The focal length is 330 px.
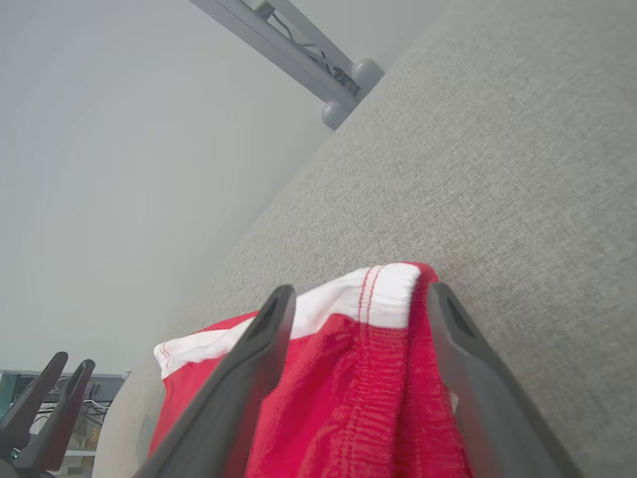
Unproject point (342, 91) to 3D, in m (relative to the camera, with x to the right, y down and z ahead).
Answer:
(0.038, -0.220, 0.508)

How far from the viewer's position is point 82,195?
56.9cm

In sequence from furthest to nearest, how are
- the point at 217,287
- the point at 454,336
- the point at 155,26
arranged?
the point at 155,26
the point at 217,287
the point at 454,336

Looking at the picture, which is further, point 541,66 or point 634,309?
point 541,66

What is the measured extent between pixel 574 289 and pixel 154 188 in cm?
60.3

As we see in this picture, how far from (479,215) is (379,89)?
16.1 cm

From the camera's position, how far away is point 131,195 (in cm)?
57.9

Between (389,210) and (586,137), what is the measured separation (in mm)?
93

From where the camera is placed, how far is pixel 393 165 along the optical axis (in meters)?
0.192

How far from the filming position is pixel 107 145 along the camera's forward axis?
518 millimetres

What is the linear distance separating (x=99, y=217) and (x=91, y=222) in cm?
2.1

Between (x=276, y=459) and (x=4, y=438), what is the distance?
0.749ft

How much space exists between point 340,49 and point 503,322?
18.35 inches

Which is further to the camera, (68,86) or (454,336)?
(68,86)

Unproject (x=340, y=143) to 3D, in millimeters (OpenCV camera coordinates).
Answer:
(18, -75, 266)

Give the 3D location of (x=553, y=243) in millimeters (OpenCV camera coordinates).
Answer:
(82, 1, 105)

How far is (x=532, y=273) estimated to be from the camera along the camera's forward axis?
0.107m

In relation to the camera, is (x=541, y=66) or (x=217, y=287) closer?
(x=541, y=66)

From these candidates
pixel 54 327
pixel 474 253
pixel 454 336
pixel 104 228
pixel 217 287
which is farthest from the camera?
pixel 54 327

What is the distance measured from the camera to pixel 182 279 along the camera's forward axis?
2.420 feet

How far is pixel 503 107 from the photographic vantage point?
143mm

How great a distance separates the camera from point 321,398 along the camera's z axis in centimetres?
13.6

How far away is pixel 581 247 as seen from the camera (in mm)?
98
